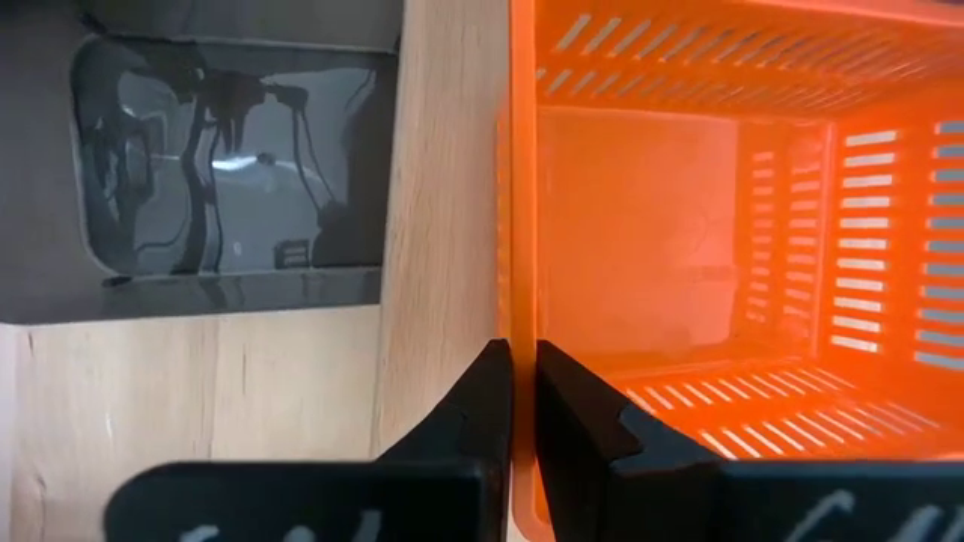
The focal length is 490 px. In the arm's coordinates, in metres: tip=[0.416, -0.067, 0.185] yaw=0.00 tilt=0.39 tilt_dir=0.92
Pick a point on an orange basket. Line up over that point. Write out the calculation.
Orange basket: pixel (731, 133)
Spot straight below the gripper: (482, 329)
Gap right in the picture ≈ 0.122 m
Gap up in the picture ≈ 0.075 m
Picture right, in the arm's axes = (cos(yaw), sin(yaw)) = (cos(0.00), sin(0.00)) = (1.000, 0.000)
Picture up, in the arm's axes = (-sin(yaw), cos(yaw)) = (0.000, 1.000)
Move = gap right · picture right + gap up · picture up = 0.122 · (1.000, 0.000) + 0.075 · (0.000, 1.000) = (0.122, 0.075) m
New position = tip + move = (0.416, -0.067) + (0.122, 0.075) = (0.538, 0.008) m
Distance to move = √(0.122² + 0.075²) = 0.143 m
Lined up before the move (within 0.02 m)? 0.143 ≥ 0.02, so no
